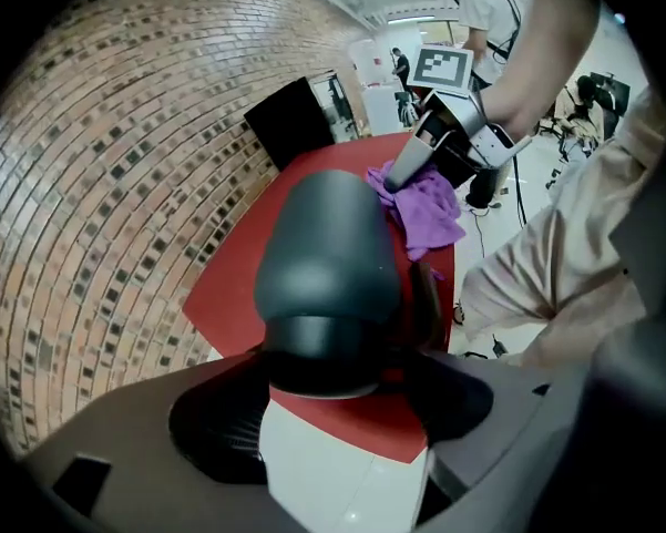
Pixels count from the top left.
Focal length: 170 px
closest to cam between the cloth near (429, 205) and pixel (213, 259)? the cloth near (429, 205)
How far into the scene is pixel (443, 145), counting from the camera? 156 mm
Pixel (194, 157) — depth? 496 mm
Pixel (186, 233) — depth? 540 mm
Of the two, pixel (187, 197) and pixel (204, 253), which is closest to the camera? pixel (187, 197)
